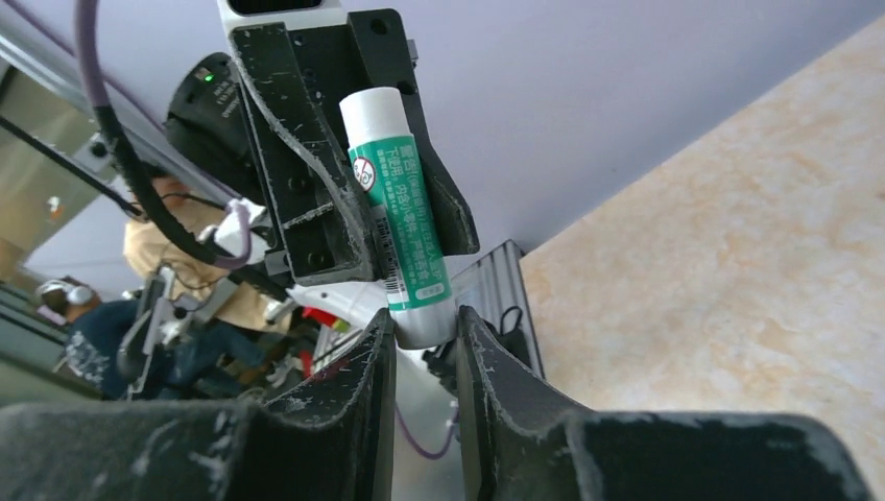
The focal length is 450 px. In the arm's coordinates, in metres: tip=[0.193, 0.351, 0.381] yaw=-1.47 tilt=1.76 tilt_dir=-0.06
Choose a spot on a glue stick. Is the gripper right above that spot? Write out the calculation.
Glue stick: pixel (382, 150)
Going straight down, the gripper lands at: (430, 315)
Gap right in the image ≈ 0.027 m (as if seen from straight overhead; perspective puts the point's pixel left of the landing spot)
Gap up in the image ≈ 0.005 m
Image right, in the arm's axes = (cos(yaw), sin(yaw)) = (cos(-1.47), sin(-1.47)) = (0.101, -0.995)
Image up, in the arm's axes = (-sin(yaw), cos(yaw)) = (0.995, 0.101)
Move = gap right × image right + gap up × image up = 0.027 × (0.101, -0.995) + 0.005 × (0.995, 0.101) = (0.008, -0.026) m
Goal = tip + move = (0.193, 0.351) + (0.008, -0.026) = (0.201, 0.325) m
Length of the move = √(0.008² + (-0.026)²) = 0.027 m
Lined up (within 0.02 m)? 0.027 ≥ 0.02, so no
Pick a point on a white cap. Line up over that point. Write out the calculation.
White cap: pixel (373, 112)
Going straight down, the gripper lands at: (430, 315)
Gap right in the image ≈ 0.030 m (as if seen from straight overhead; perspective puts the point's pixel left of the landing spot)
Gap up in the image ≈ 0.012 m
Image right, in the arm's axes = (cos(yaw), sin(yaw)) = (cos(-1.47), sin(-1.47)) = (0.101, -0.995)
Image up, in the arm's axes = (-sin(yaw), cos(yaw)) = (0.995, 0.101)
Move = gap right × image right + gap up × image up = 0.030 × (0.101, -0.995) + 0.012 × (0.995, 0.101) = (0.015, -0.029) m
Goal = tip + move = (0.193, 0.351) + (0.015, -0.029) = (0.208, 0.322) m
Length of the move = √(0.015² + (-0.029)²) = 0.033 m
Lined up to begin with (within 0.02 m)? 0.033 ≥ 0.02, so no
